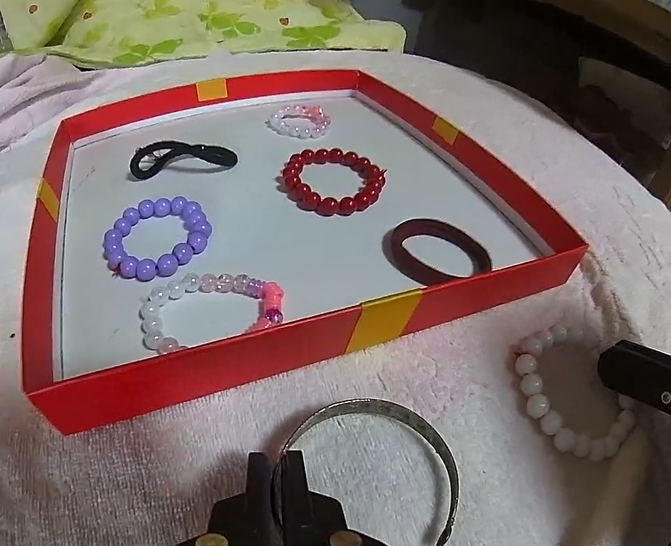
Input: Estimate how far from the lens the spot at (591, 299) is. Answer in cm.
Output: roughly 21.2 cm
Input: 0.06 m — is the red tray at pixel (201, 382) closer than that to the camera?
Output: no
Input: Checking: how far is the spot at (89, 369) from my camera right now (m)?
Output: roughly 0.132 m
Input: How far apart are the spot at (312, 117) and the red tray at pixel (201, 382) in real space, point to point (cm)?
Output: roughly 23.5 cm
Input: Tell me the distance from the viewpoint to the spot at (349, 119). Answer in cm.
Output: roughly 31.8 cm
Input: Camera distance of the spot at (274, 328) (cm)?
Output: roughly 12.4 cm
